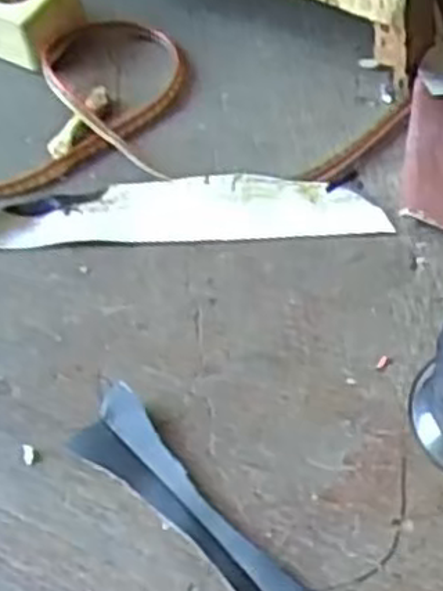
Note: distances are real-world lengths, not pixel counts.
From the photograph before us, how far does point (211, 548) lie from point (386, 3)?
1.018ft

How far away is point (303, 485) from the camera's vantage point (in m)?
0.442

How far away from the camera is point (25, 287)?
52.8cm

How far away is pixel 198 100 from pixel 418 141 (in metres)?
0.142

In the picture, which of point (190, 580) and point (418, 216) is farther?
point (418, 216)

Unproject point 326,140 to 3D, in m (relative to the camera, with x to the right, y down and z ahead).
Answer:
(0.064, -0.092, 0.569)

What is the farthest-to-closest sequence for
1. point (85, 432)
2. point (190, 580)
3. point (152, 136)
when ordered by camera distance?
1. point (152, 136)
2. point (85, 432)
3. point (190, 580)

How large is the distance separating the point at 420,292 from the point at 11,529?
24.6cm

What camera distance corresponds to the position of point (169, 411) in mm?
476

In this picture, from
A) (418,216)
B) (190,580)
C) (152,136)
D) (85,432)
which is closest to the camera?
(190,580)

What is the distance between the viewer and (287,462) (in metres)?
0.449

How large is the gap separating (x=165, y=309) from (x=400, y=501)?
0.168 metres

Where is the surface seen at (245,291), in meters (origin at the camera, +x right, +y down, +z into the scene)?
(0.014, -0.002, 0.515)

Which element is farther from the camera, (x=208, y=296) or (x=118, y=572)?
(x=208, y=296)

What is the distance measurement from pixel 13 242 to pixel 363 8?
0.237 metres

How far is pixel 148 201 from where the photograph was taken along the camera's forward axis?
55.2 cm

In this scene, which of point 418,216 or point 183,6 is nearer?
point 418,216

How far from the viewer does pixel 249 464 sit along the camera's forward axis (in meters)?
0.453

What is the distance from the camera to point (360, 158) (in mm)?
555

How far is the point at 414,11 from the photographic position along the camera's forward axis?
53.7cm

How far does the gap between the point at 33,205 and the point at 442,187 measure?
230 millimetres

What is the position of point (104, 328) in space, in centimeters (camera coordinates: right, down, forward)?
(-6.2, 1.9, 50.8)

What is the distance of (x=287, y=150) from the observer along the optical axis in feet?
1.845
